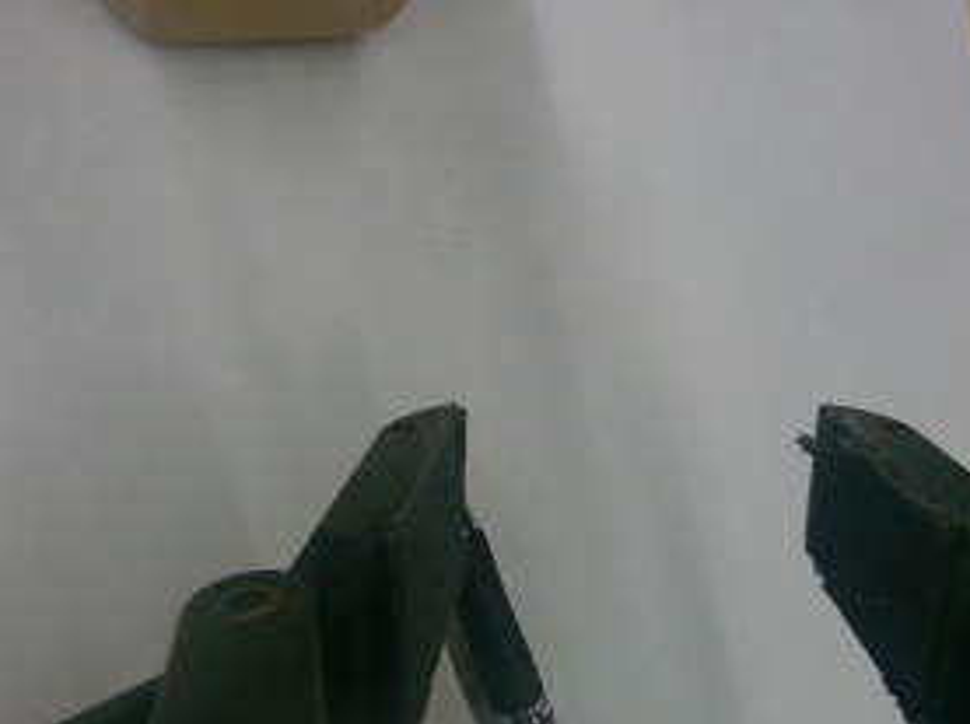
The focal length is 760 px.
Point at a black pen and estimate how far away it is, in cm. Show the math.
Location: (495, 669)
Edge pixels: (474, 709), (539, 682)
Size in pixels = √((539 - 474)² + (709 - 682)²) = 70 px
Physical size ≈ 1.5 cm
Depth = focal length × physical size / size in pixels = 760 × 1.5 / 70 = 16.3 cm
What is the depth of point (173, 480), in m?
0.133
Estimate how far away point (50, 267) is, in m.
0.126
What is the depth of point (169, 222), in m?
0.136
